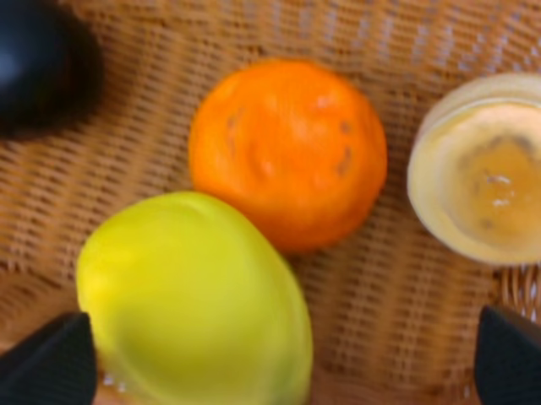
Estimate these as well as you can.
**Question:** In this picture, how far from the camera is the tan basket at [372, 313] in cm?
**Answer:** 22.6 cm.

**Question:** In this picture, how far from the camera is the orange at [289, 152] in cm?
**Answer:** 17.7 cm.

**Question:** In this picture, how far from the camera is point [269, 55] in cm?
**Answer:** 24.8 cm.

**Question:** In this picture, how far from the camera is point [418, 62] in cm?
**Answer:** 23.5 cm.

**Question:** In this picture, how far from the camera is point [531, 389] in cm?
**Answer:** 9.9 cm.

